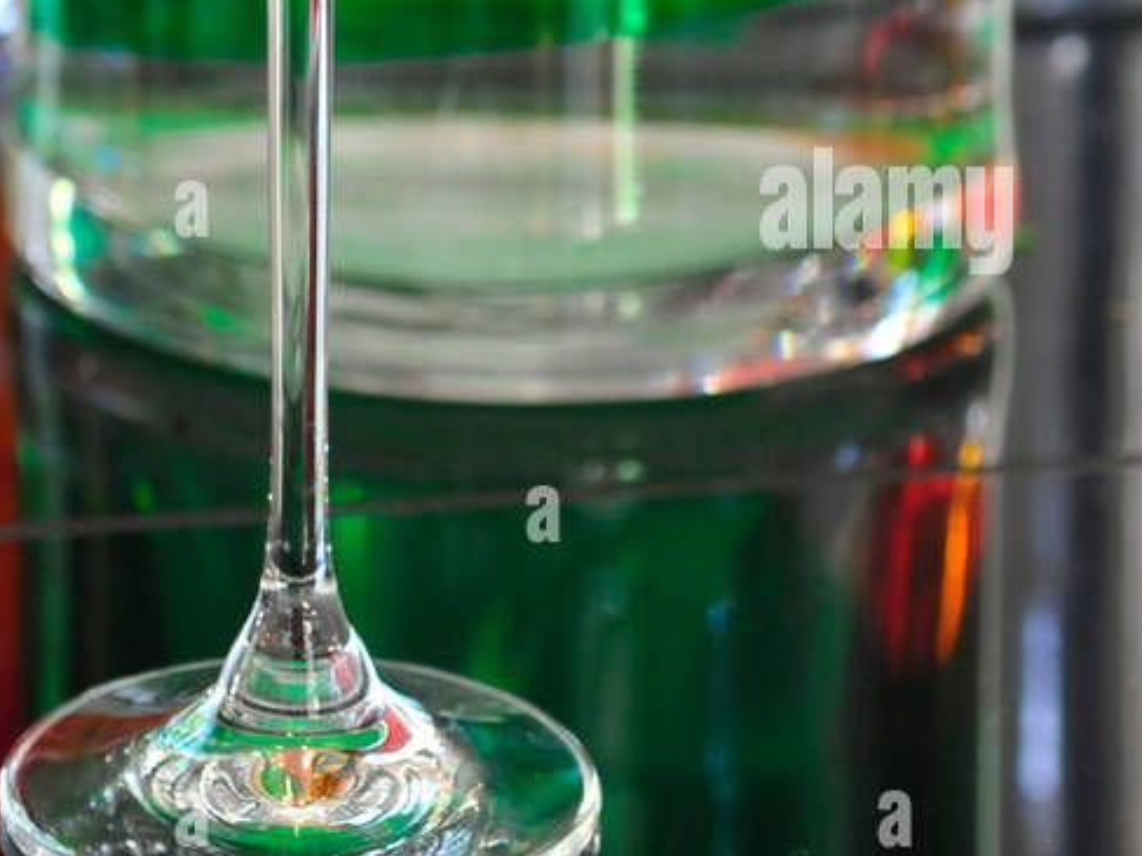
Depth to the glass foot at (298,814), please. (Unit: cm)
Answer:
55.0 cm from the camera.
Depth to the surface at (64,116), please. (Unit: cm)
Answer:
68.8 cm from the camera.
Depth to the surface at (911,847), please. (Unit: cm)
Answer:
54.6 cm from the camera.
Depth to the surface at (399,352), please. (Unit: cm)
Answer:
65.9 cm from the camera.
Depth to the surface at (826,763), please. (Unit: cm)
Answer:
56.5 cm from the camera.
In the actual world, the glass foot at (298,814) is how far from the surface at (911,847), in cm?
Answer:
I'd say 5.8 cm.
